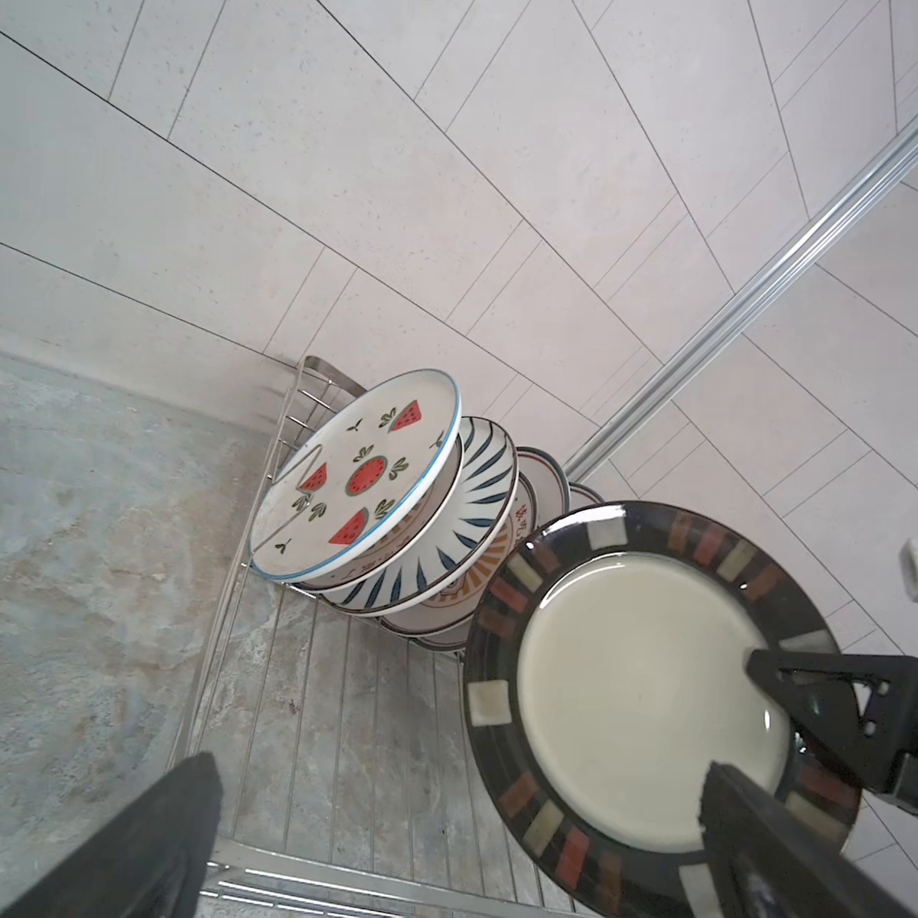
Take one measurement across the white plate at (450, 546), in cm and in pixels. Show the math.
Real size ≈ 16.8 cm
Edge pixels: (368, 614), (510, 441)
Size in pixels = √((510 - 368)² + (614 - 441)²) = 224 px
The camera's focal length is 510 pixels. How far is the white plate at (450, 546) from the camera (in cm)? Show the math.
Distance = focal length × real size / size in pixels = 510 × 16.8 / 224 = 38.2 cm
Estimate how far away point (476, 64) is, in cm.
41.8
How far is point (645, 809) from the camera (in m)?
0.29
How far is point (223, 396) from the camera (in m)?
0.53
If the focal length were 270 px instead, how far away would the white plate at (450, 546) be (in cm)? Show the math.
Distance = focal length × real size / size in pixels = 270 × 16.8 / 224 = 20.2 cm
